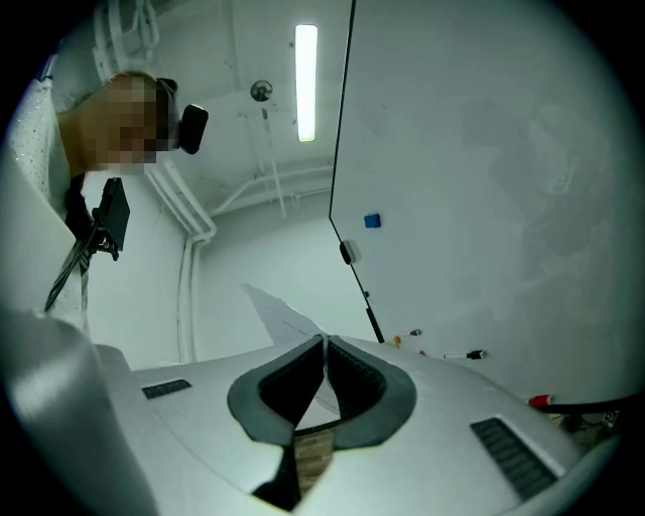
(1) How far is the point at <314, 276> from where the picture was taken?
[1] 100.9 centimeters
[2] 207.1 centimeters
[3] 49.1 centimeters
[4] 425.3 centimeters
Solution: 2
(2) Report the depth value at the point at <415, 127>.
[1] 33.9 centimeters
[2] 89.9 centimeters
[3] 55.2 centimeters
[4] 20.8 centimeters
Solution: 4
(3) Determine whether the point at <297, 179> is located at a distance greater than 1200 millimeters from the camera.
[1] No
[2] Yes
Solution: 2
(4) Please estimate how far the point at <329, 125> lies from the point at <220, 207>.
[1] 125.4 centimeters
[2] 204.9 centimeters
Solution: 2
